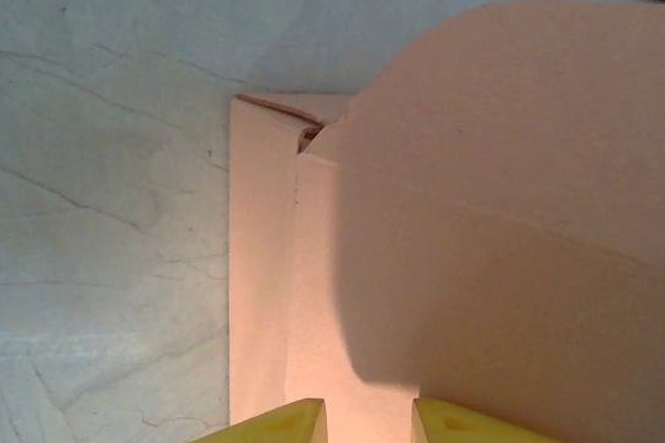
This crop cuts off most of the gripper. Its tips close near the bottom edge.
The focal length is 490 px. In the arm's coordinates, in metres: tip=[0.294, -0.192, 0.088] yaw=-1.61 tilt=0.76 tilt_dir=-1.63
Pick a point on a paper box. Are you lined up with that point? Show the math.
Paper box: pixel (516, 232)
Going straight down, the gripper lands at: (305, 372)
Error right in the image: about 0.014 m
Error up in the image: about 0.042 m
Image right, in the arm's axes = (cos(yaw), sin(yaw)) = (cos(-1.61), sin(-1.61)) = (-0.039, -0.999)
Image up, in the arm's axes = (-sin(yaw), cos(yaw)) = (0.999, -0.039)
Move = error right * image right + error up * image up = 0.014 * (-0.039, -0.999) + 0.042 * (0.999, -0.039) = (0.041, -0.016) m
Target = tip + move = (0.294, -0.192) + (0.041, -0.016) = (0.335, -0.208) m
Length of the move = sqrt(0.041^2 + (-0.016)^2) = 0.044 m
Lined up (within 0.02 m)? 0.044 >= 0.02, so no
